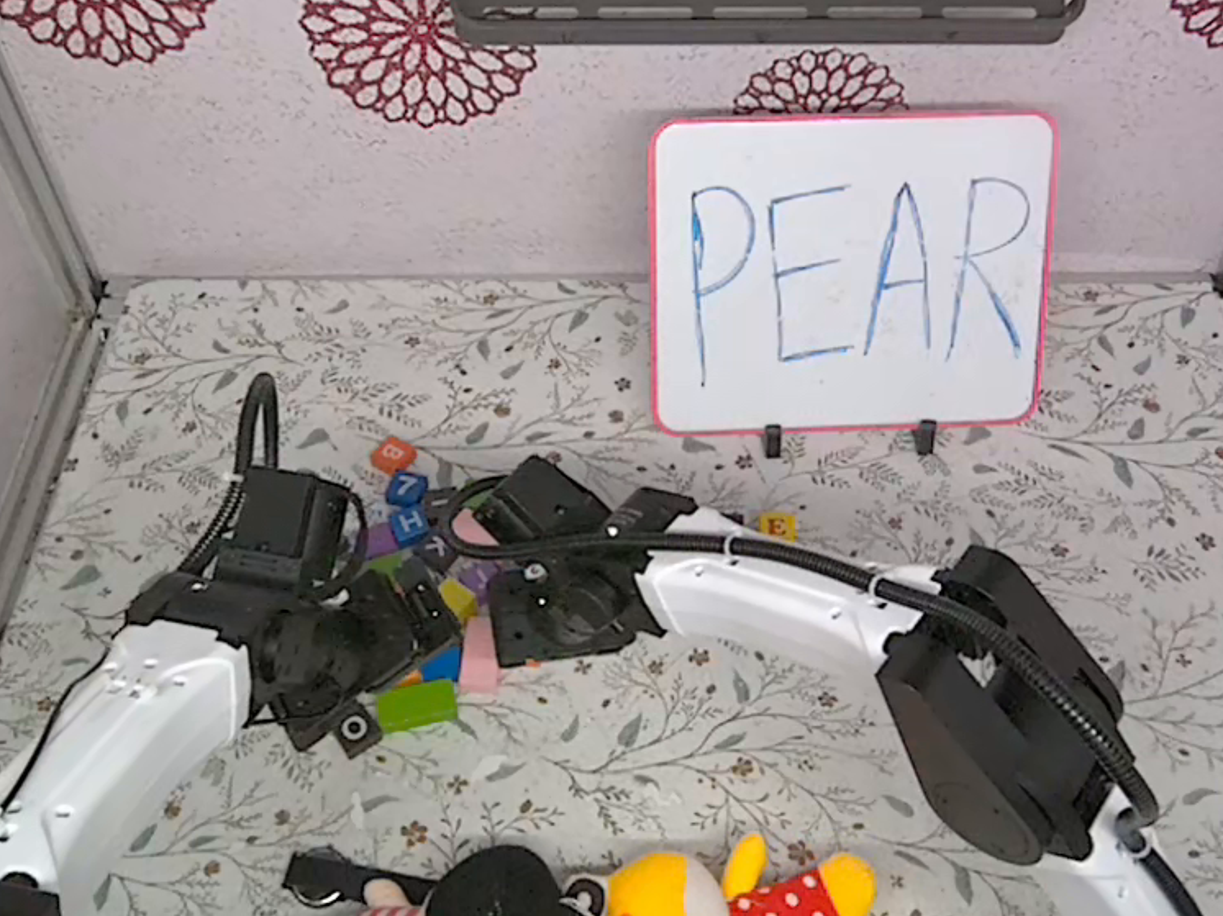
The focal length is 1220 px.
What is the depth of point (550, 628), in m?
0.844
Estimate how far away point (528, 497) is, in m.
0.780
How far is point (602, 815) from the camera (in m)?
0.895
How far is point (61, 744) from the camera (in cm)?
51.7
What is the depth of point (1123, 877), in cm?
59.6
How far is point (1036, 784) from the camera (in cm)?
56.5
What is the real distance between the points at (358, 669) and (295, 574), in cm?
11.0
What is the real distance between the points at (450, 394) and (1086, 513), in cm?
58.4
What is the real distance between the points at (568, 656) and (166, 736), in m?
0.379
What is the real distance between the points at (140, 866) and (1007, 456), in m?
0.785
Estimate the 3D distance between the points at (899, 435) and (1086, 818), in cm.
55.3
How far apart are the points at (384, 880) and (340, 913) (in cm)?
4.3
